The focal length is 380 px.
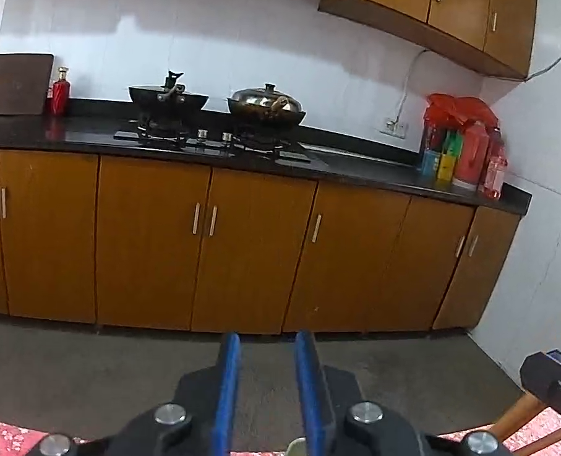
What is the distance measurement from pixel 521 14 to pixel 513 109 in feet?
1.80

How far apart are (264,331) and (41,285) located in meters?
0.91

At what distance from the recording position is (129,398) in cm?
109.4

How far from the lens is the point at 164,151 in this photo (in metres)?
1.16

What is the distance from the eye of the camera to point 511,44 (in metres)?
1.54

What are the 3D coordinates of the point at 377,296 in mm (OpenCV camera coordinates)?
(426, 293, 1607)

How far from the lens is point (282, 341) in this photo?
5.255 ft

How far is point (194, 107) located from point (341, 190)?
2.049 ft

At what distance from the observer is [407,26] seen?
1.53 metres

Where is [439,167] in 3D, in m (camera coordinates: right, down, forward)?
(0.829, -0.323, 1.849)

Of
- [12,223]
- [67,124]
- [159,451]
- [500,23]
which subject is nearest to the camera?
[159,451]

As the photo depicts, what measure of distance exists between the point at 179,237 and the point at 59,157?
0.50 metres

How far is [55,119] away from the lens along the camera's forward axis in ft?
4.45

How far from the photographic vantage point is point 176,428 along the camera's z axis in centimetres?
6.9

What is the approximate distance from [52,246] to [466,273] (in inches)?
70.92

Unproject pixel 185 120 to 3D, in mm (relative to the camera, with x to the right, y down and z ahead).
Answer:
(-357, -414, 1381)

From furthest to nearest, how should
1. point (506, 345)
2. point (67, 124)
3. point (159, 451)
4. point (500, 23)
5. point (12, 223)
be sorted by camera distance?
point (506, 345) > point (500, 23) > point (67, 124) > point (12, 223) > point (159, 451)

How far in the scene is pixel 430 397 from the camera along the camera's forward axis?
140.7 centimetres

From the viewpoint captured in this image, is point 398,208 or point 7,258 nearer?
point 7,258

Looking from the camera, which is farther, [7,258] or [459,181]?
[459,181]

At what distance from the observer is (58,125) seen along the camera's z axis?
1.26 meters

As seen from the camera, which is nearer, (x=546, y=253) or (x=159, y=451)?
(x=159, y=451)

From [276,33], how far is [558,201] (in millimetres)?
1565
